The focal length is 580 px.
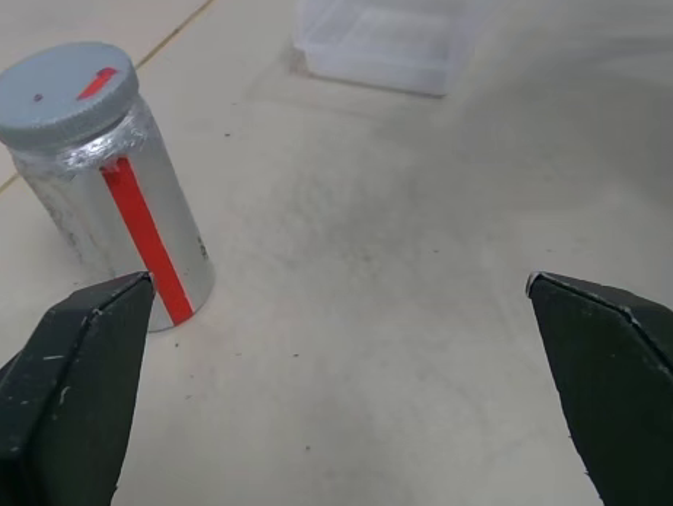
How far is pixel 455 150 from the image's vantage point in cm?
28.4

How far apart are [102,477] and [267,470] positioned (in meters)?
0.122

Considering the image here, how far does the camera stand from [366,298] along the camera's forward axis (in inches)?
9.07

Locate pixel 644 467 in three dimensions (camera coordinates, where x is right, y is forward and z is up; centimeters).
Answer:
(3.9, 7.6, -2.7)

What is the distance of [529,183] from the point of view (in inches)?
10.41

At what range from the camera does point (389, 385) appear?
204mm

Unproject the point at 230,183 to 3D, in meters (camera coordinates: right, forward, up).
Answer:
(-0.053, 0.284, 0.035)

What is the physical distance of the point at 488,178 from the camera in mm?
269

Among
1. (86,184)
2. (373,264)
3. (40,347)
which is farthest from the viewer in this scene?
(373,264)

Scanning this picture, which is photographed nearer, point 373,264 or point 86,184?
point 86,184

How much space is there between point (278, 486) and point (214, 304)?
0.269ft

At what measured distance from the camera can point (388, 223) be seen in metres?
0.256

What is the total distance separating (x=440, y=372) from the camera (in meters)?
0.206

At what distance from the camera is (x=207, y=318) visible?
23.1 centimetres

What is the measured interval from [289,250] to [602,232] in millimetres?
129

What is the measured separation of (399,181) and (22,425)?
0.231 metres

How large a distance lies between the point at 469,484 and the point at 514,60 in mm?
240

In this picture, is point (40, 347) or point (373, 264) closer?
point (40, 347)

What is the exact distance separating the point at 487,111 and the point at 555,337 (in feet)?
0.735

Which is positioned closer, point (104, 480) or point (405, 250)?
point (104, 480)

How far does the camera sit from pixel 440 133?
0.294 m

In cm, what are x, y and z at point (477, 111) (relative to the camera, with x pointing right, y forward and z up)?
(7.2, 30.2, 7.3)

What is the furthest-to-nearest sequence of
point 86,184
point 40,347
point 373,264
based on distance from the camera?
1. point 373,264
2. point 86,184
3. point 40,347
